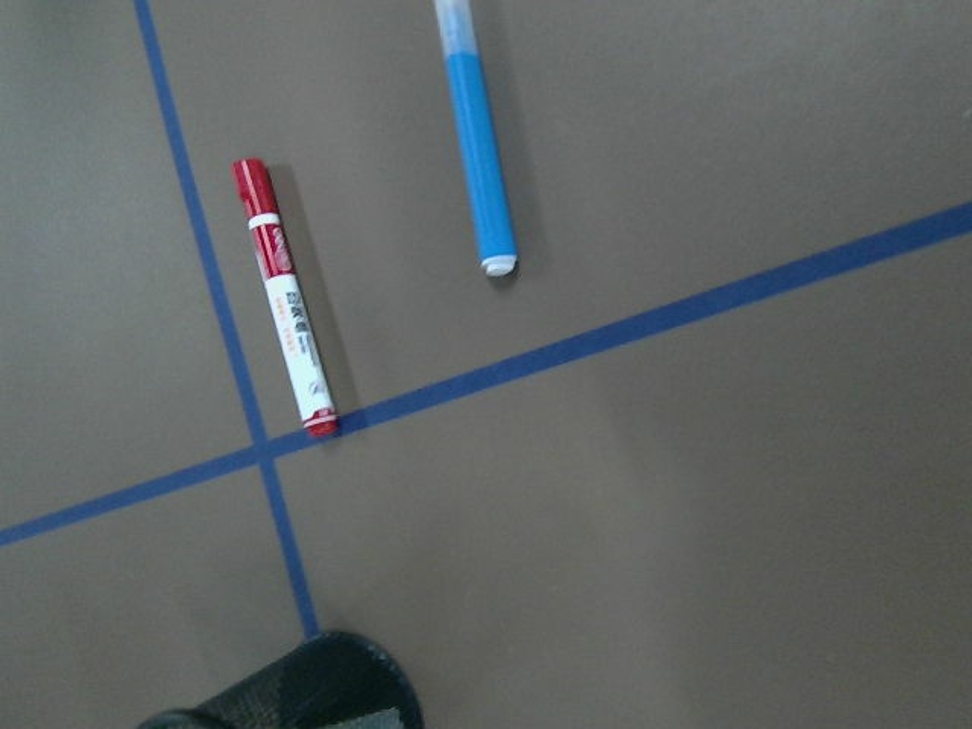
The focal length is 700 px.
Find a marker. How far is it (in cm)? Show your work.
Pixel: (319, 416)
Endpoints: (246, 160), (323, 434)
Size in the image = sqrt((323 - 246)**2 + (434 - 160)**2) = 285 px
Physical size ~ 14.3 cm
Depth = focal length * physical size / size in the image = 700 * 14.3 / 285 = 35.1 cm
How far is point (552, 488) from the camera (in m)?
0.299
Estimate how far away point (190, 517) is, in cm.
38.2
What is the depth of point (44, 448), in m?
0.431
